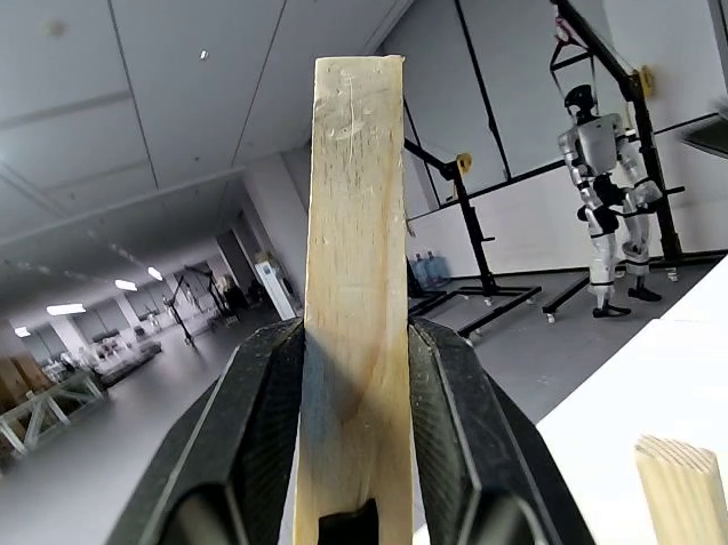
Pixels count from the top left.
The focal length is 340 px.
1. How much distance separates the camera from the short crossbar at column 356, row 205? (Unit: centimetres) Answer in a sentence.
The camera sees the short crossbar at column 356, row 205 at a depth of 10.3 cm.
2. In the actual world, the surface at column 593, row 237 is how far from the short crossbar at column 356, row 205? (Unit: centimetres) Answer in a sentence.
The real-world distance between the surface at column 593, row 237 and the short crossbar at column 356, row 205 is approximately 213.9 cm.
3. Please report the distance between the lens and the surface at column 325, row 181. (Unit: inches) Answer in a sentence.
Along the camera's viewing axis, the surface at column 325, row 181 is 4.1 in out.
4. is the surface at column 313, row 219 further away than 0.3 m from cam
no
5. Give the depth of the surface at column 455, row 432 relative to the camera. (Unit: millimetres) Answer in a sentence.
Looking through the camera, the surface at column 455, row 432 is about 55 mm away.
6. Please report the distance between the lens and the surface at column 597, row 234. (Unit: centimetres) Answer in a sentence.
The surface at column 597, row 234 sits 181.8 cm from the camera.
